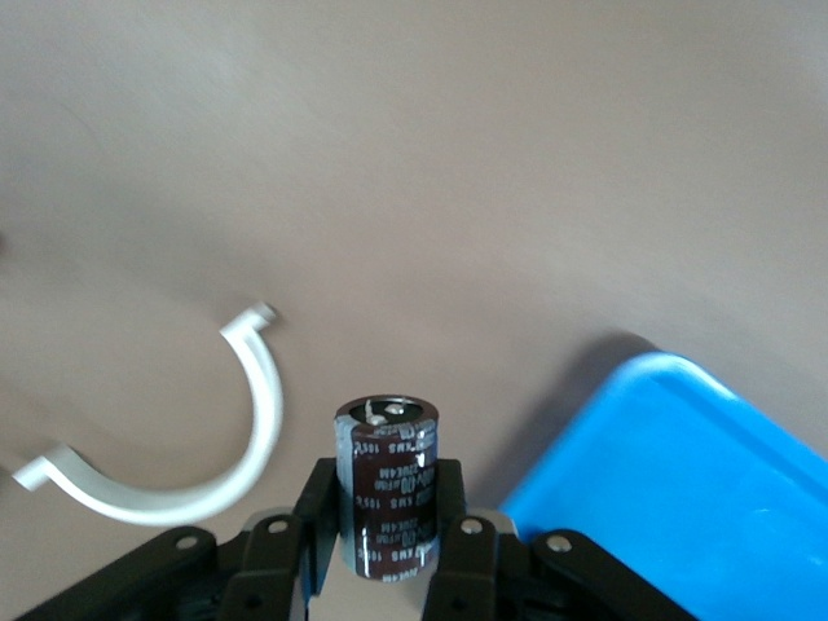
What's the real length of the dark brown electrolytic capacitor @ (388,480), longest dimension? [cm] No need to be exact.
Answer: 5 cm
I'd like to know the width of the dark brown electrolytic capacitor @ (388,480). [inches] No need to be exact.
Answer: 1 in
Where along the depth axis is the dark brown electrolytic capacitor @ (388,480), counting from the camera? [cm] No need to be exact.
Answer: 13 cm
